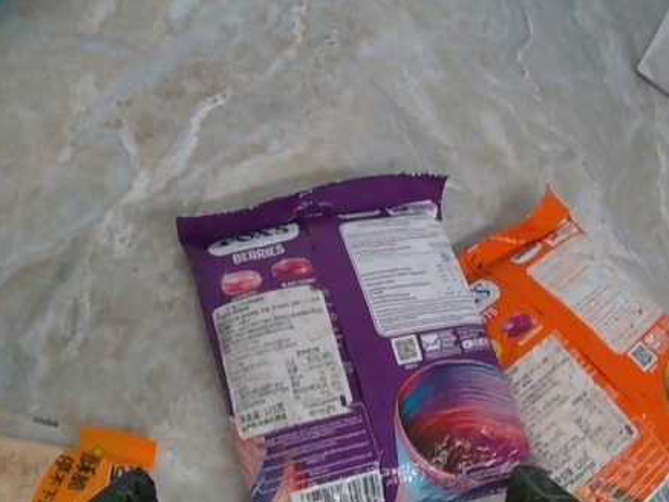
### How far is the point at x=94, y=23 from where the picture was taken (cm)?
34.2 centimetres.

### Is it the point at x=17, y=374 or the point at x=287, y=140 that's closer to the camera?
The point at x=17, y=374.

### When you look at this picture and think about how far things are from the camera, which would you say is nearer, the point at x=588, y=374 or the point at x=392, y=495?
The point at x=392, y=495.

